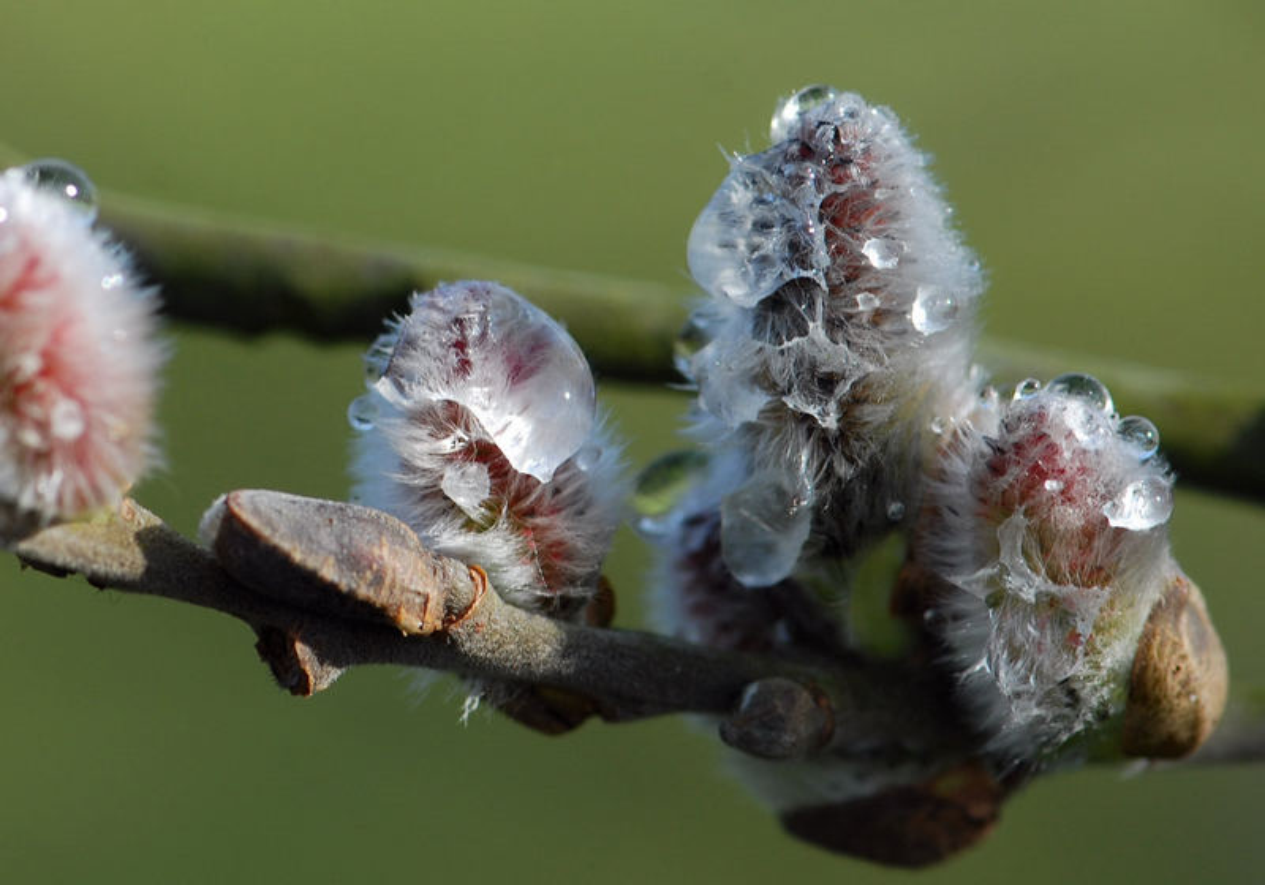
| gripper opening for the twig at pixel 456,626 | 0.3 cm. |
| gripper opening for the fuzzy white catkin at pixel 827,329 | 1.1 cm. |
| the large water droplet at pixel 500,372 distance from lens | 7.9 cm. |
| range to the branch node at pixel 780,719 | 8.8 cm. |
